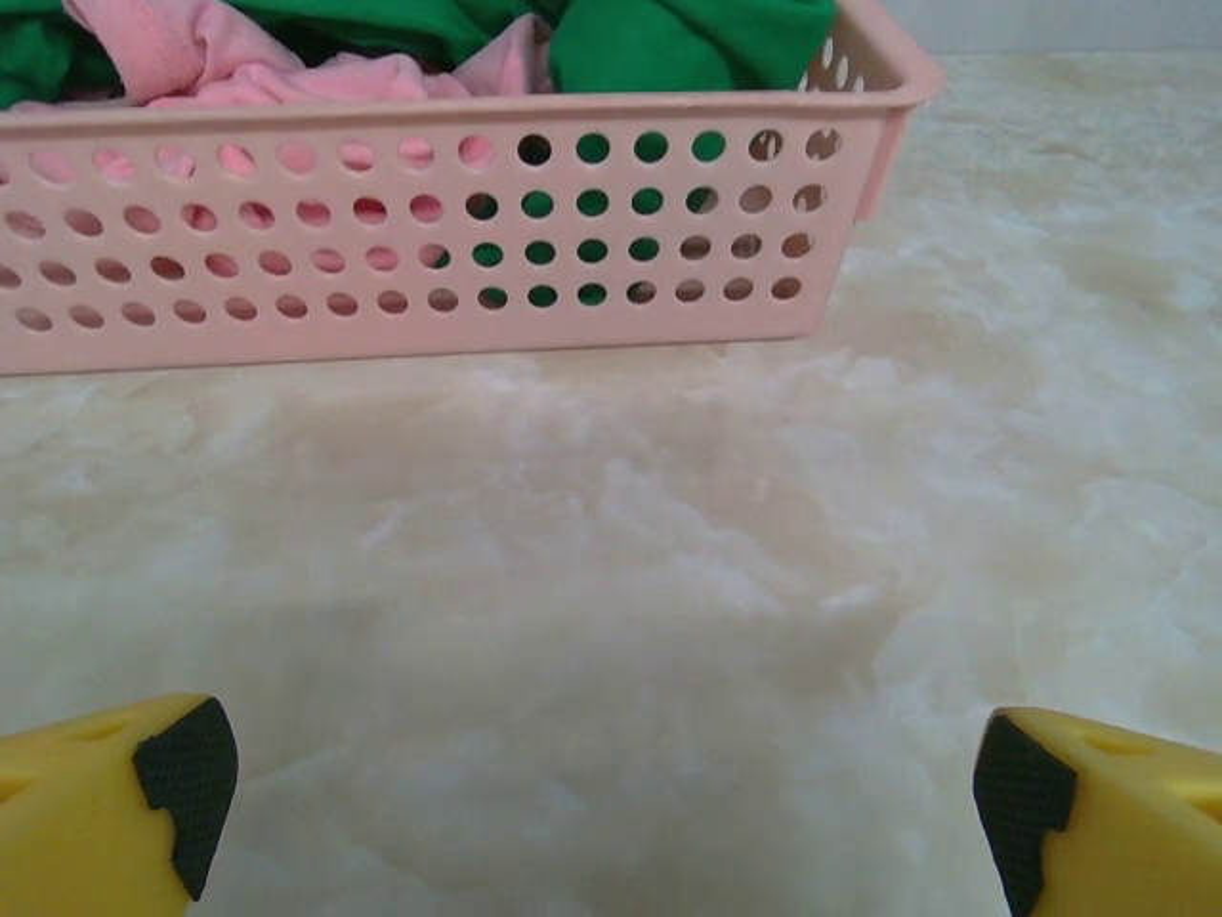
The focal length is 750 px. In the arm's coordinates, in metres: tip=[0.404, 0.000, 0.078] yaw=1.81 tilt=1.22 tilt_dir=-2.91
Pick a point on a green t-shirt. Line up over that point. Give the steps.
Green t-shirt: at (669, 39)
Where the gripper would land: (592, 885)
Gap right in the picture ≈ 0.017 m
Gap up in the picture ≈ 0.196 m
Picture right, in the arm's axes = (cos(yaw), sin(yaw)) = (cos(1.81), sin(1.81)) = (-0.237, 0.972)
Picture up, in the arm's axes = (-sin(yaw), cos(yaw)) = (-0.972, -0.237)
Move = gap right × picture right + gap up × picture up = 0.017 × (-0.237, 0.972) + 0.196 × (-0.972, -0.237) = (-0.195, -0.030) m
Target = tip + move = (0.404, 0.000) + (-0.195, -0.030) = (0.209, -0.030) m
Distance to move = √((-0.195)² + (-0.030)²) = 0.197 m
Lined up before moving (within 0.02 m)? 0.197 ≥ 0.02, so no
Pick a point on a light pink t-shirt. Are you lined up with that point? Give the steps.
Light pink t-shirt: at (210, 58)
Where the gripper would land: (592, 885)
Gap right in the picture ≈ -0.121 m
Gap up in the picture ≈ 0.204 m
Picture right, in the arm's axes = (cos(yaw), sin(yaw)) = (cos(1.81), sin(1.81)) = (-0.237, 0.972)
Picture up, in the arm's axes = (-sin(yaw), cos(yaw)) = (-0.972, -0.237)
Move = gap right × picture right + gap up × picture up = -0.121 × (-0.237, 0.972) + 0.204 × (-0.972, -0.237) = (-0.170, -0.166) m
Target = tip + move = (0.404, 0.000) + (-0.170, -0.166) = (0.234, -0.166) m
Distance to move = √((-0.170)² + (-0.166)²) = 0.238 m
Lined up (within 0.02 m)? 0.238 ≥ 0.02, so no
